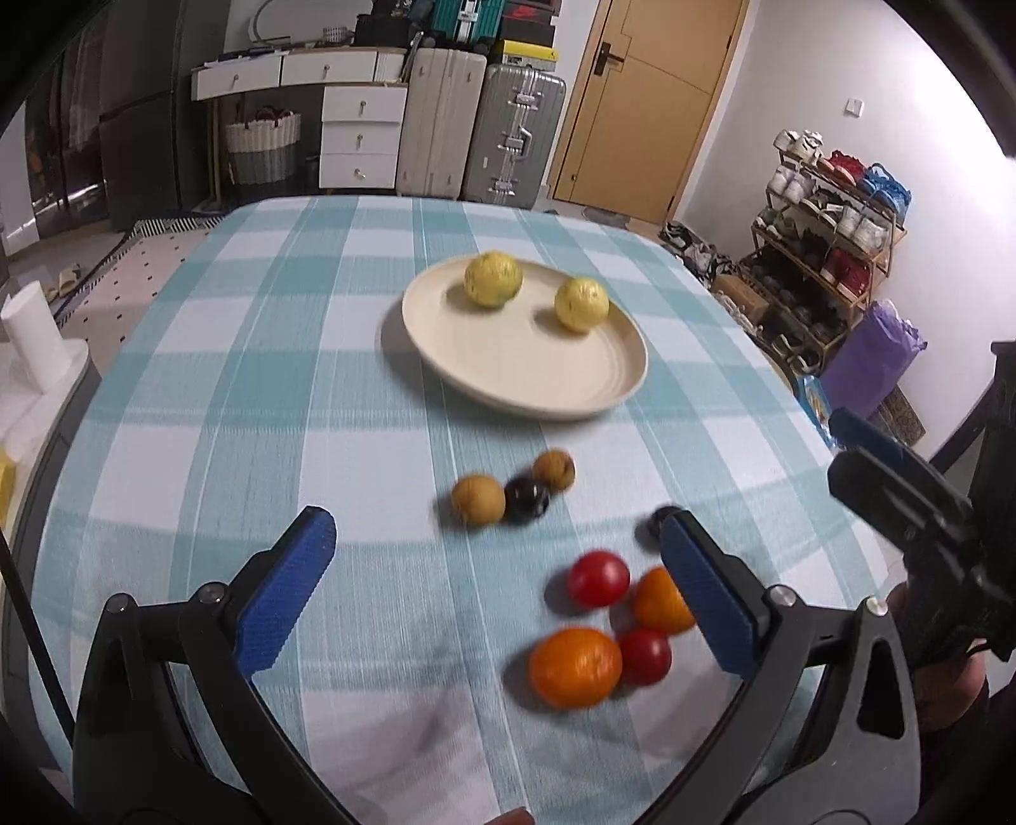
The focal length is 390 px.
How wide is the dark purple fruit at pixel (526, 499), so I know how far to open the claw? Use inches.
Just about 1.0 in.
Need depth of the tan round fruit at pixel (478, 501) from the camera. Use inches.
7.6 in or so.
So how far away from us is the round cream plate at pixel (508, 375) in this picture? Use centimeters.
That's 29.3 cm.
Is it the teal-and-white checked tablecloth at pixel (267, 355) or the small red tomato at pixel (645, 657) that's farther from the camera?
Looks like the teal-and-white checked tablecloth.
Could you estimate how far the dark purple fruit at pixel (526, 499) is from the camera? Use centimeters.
I'd estimate 20.4 cm.
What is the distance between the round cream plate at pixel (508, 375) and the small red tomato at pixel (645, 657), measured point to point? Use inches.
Roughly 8.4 in.
